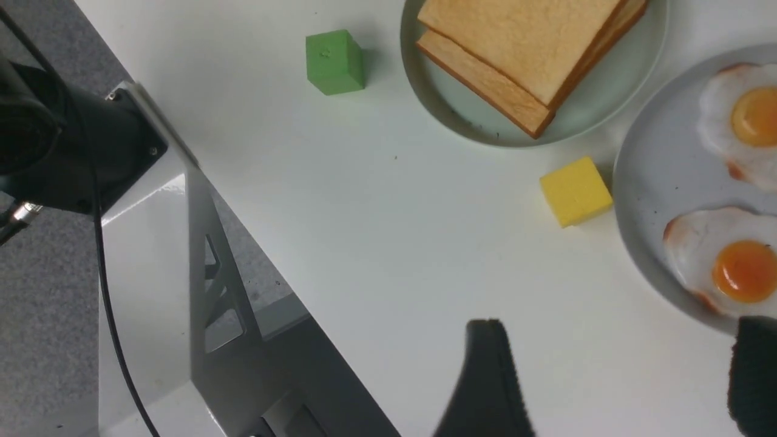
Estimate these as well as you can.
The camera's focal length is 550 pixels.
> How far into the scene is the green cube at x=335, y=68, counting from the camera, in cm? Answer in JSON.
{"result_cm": 41.7}
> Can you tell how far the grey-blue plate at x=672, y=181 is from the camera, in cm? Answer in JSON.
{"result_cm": 36.8}
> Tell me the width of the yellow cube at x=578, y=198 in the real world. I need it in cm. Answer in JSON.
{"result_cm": 3.5}
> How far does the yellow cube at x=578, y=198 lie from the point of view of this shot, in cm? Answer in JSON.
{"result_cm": 35.3}
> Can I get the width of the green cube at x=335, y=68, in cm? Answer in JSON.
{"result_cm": 4.4}
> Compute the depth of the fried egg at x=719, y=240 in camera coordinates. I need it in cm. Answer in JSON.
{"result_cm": 35.0}
